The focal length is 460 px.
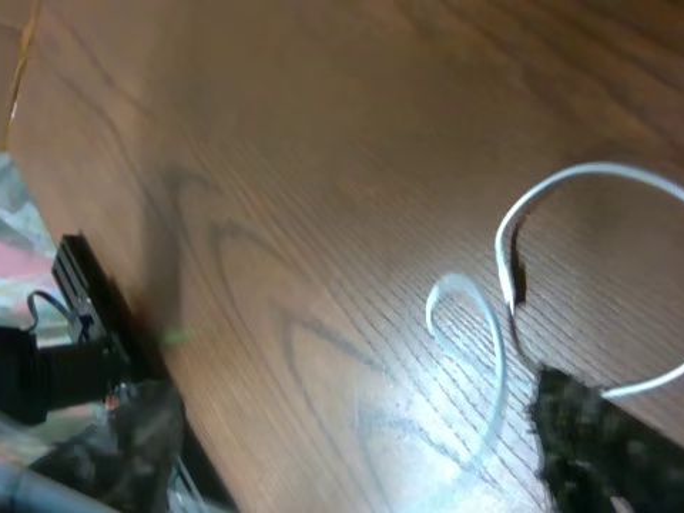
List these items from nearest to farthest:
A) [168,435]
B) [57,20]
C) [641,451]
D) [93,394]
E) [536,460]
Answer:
[641,451], [168,435], [536,460], [93,394], [57,20]

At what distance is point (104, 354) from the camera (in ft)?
1.520

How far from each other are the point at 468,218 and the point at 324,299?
4.73 inches

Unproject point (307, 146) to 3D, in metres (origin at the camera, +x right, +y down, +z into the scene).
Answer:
(-0.026, -0.082, 0.345)

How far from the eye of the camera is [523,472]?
243 millimetres

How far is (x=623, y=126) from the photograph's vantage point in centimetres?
21.7

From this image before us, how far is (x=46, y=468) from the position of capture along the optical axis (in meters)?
0.062

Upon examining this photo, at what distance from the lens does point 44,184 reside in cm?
66.9

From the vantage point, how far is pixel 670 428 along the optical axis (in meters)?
0.204

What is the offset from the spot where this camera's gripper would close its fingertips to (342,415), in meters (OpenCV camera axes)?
(0.000, 0.075, 0.224)

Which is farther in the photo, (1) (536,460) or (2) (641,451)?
(1) (536,460)

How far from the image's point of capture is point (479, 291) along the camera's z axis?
260 mm

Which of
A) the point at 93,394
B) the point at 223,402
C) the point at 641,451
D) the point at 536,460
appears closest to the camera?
the point at 641,451

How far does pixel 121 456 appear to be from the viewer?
74mm

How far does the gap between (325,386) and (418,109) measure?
19.8 cm

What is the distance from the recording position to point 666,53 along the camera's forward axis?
0.207 m

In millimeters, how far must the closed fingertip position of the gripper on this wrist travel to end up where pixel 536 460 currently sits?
190

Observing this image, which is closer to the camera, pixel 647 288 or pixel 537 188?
pixel 647 288

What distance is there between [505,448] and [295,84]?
285 mm

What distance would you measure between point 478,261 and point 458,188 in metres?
0.044

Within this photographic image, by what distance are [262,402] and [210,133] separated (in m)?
0.241

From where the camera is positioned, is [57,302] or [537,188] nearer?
[537,188]

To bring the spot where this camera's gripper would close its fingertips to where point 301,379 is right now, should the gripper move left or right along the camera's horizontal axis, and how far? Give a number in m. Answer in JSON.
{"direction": "left", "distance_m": 0.030}

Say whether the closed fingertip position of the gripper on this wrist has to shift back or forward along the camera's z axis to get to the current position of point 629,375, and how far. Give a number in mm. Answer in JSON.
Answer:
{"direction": "forward", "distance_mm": 119}

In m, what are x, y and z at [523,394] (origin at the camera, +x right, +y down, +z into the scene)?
(0.096, 0.073, 0.244)

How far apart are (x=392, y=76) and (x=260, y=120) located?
0.419 feet

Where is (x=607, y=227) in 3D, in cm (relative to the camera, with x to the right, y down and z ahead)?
(12.8, -1.4, 22.1)
